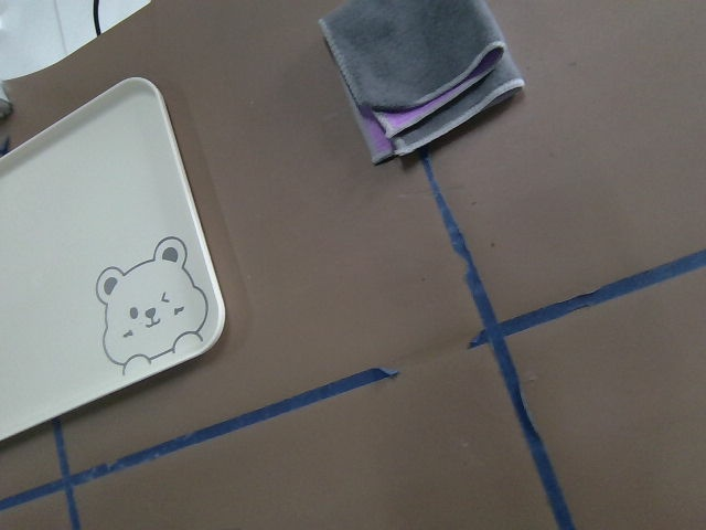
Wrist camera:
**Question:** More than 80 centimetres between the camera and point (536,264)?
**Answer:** no

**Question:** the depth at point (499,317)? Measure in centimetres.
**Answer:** 35.4

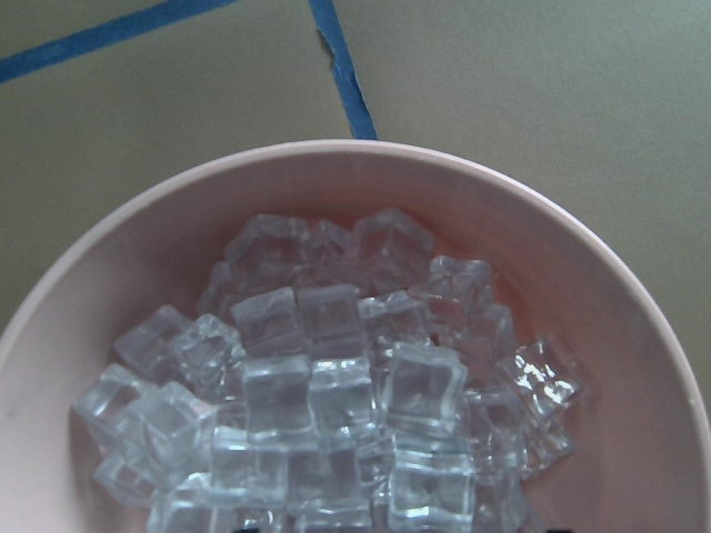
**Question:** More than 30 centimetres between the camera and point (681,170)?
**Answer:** no

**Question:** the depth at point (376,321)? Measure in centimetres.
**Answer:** 18.1

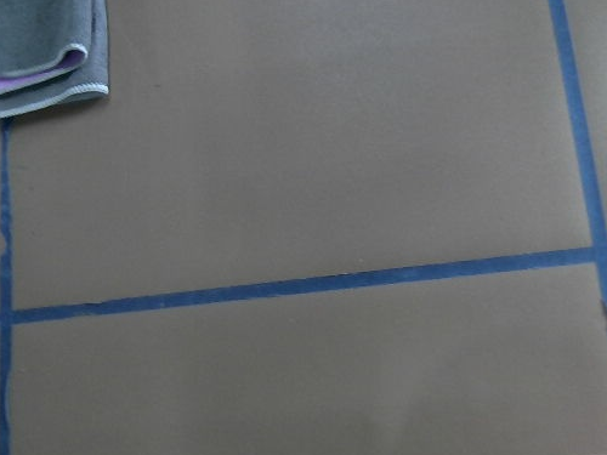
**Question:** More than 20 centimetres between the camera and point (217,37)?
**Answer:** yes

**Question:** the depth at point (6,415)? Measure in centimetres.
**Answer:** 39.1

